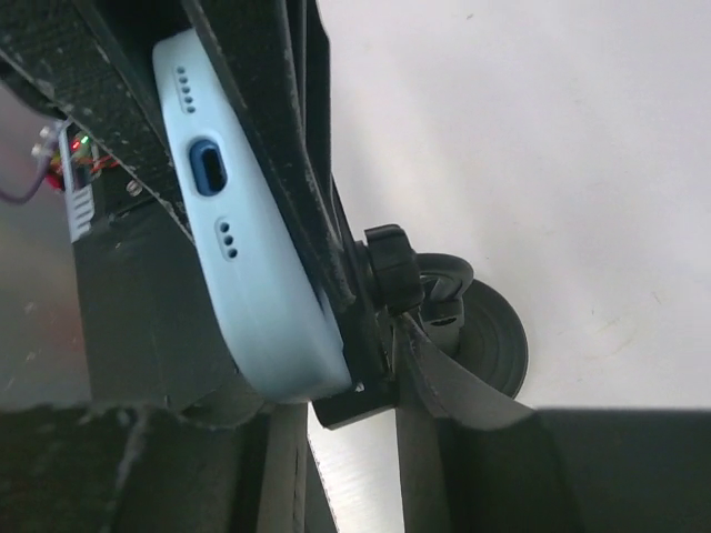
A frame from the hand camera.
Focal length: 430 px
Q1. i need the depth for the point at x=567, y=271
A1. around 31.7 cm

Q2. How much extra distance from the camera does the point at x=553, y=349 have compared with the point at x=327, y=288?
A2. around 21.3 cm

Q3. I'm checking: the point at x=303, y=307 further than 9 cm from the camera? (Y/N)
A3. N

